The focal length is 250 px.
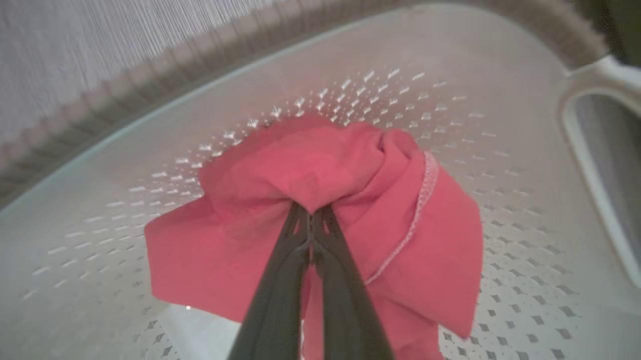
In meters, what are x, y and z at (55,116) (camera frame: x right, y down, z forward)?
(-0.243, -0.052, 0.216)

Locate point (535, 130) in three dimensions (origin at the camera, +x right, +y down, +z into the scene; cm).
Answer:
(24.0, -4.7, 26.3)

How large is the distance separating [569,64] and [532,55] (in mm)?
40

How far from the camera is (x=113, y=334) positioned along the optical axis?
6.61 inches

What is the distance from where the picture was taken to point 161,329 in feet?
0.666

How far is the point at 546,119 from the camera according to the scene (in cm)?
26.3

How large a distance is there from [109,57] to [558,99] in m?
0.467

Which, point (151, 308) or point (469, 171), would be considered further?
point (469, 171)

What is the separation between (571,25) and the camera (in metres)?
0.237

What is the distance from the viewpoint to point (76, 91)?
0.219 meters

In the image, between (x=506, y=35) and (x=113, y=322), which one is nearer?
(x=113, y=322)

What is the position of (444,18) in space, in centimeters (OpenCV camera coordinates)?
(13.6, -16.7, 25.9)

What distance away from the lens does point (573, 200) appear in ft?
0.877

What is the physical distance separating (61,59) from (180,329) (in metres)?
0.273

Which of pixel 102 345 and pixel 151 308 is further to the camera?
pixel 151 308

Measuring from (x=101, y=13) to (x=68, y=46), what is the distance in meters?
0.044

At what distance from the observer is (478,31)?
0.262 meters

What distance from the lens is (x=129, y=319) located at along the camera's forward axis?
184 millimetres

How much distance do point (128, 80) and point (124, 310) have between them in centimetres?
19.9

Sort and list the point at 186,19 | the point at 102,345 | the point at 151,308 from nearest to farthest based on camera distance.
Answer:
the point at 102,345, the point at 151,308, the point at 186,19

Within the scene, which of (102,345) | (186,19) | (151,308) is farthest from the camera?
(186,19)

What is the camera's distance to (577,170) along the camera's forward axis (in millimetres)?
268

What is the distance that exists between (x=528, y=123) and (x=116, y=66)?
424mm
